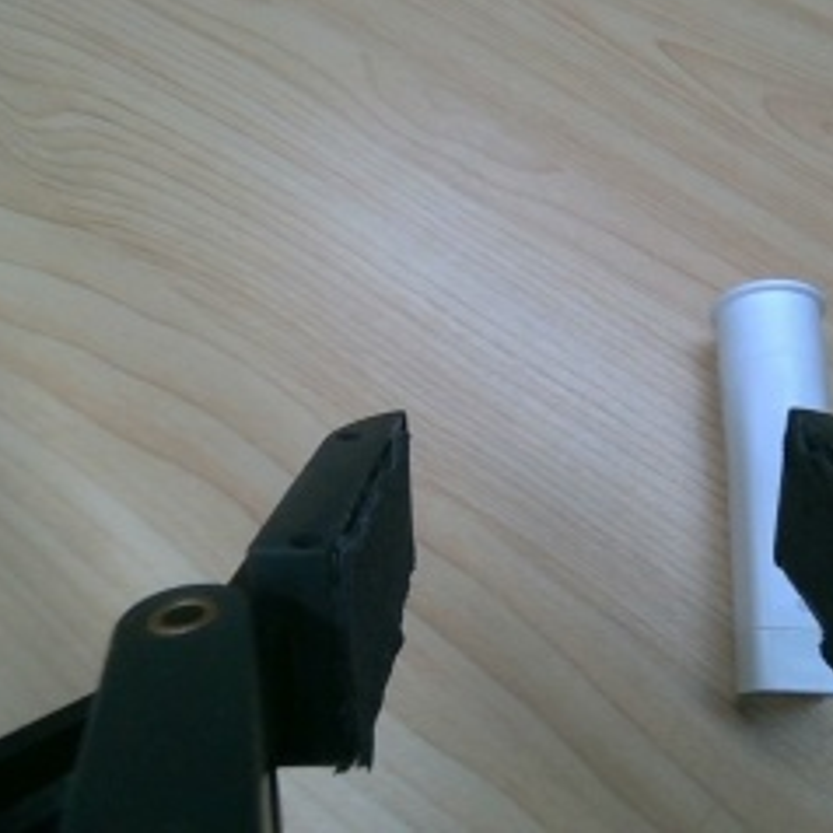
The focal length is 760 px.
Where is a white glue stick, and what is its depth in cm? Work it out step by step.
Position in the image: (764, 316)
Edge pixels: (766, 281), (790, 689)
Apparent size = √((790 − 766)² + (689 − 281)²) = 409 px
Physical size ≈ 8.7 cm
Distance = focal length × physical size ÷ apparent size = 760 × 8.7 ÷ 409 = 16.2 cm
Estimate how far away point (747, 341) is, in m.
0.170
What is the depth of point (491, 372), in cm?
19.2
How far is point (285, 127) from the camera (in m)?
0.227
